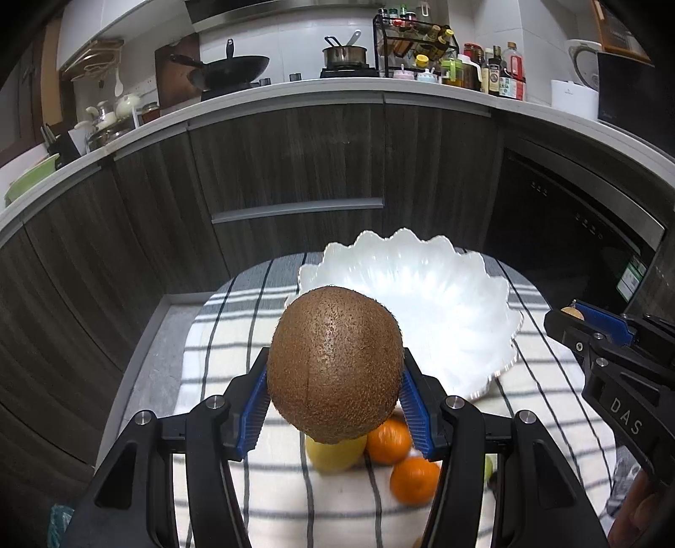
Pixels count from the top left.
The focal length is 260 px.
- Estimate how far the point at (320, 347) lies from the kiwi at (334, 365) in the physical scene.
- around 7 millimeters
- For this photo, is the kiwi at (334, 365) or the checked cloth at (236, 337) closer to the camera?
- the kiwi
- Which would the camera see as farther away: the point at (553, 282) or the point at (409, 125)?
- the point at (409, 125)
